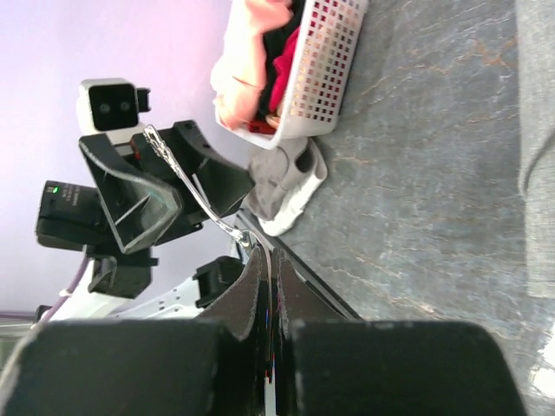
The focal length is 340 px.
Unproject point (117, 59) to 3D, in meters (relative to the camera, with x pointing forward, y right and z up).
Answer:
(0.642, -0.303, 0.286)

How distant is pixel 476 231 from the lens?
293 millimetres

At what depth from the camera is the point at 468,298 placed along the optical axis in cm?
29.5

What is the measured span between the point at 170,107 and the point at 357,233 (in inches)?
19.33

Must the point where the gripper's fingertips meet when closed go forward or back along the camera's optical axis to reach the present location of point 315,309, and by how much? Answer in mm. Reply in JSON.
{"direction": "back", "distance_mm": 67}

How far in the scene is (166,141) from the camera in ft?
1.016

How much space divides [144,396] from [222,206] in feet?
0.863

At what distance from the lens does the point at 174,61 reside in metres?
0.683

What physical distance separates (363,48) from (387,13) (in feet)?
0.161

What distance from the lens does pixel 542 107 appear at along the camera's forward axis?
23.1cm

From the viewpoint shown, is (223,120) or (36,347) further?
(223,120)

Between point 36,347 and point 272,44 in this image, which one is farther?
point 272,44

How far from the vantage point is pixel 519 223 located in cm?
26.2

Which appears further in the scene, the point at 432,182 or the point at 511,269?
the point at 432,182

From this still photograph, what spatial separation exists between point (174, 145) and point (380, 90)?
0.260 metres

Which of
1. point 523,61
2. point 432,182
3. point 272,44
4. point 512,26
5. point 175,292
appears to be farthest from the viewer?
point 175,292

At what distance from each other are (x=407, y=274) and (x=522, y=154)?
163mm

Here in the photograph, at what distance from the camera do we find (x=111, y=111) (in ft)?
0.996

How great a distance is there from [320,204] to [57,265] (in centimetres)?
58.5

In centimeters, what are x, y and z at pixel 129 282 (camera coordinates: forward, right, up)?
(39.5, -17.1, -8.7)

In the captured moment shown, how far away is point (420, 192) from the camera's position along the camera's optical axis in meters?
0.351

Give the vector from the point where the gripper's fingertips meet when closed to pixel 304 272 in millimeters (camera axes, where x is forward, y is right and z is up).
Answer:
(397, 48, -82)

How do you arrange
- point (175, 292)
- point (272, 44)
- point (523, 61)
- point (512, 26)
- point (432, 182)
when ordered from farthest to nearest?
point (175, 292)
point (272, 44)
point (432, 182)
point (512, 26)
point (523, 61)

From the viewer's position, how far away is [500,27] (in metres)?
0.287

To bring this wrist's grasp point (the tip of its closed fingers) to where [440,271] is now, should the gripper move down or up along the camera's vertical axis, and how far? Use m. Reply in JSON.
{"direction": "down", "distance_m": 0.039}

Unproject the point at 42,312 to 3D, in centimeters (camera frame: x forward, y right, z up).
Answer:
(51.4, -35.8, -15.9)

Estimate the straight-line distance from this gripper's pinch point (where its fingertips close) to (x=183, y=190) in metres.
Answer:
0.181
